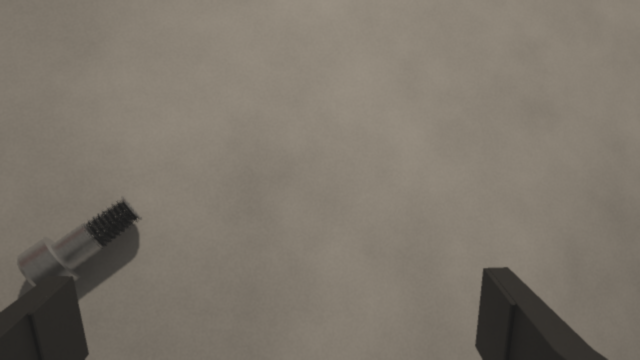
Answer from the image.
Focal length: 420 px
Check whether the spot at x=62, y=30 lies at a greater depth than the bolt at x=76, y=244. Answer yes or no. yes
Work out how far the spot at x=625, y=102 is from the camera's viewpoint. approx. 7.5 inches
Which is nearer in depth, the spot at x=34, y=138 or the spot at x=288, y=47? the spot at x=34, y=138
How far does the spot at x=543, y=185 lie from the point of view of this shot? approx. 6.7 inches
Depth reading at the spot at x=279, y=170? approx. 6.0 inches
